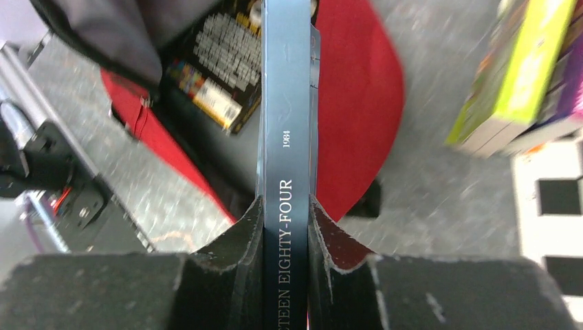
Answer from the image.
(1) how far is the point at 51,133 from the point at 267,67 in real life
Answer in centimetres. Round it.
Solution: Best guess: 55 cm.
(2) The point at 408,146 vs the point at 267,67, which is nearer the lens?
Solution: The point at 267,67, it seems.
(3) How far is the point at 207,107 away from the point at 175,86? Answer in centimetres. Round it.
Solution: About 6 cm.
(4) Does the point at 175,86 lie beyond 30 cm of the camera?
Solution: yes
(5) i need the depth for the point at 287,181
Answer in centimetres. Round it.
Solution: Somewhere near 10 cm.
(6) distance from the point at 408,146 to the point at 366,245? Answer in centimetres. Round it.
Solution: Around 12 cm, point to point.
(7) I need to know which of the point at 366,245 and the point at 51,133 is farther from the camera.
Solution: Probably the point at 51,133.
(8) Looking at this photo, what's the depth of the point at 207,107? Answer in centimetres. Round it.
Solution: It's roughly 37 cm from the lens.
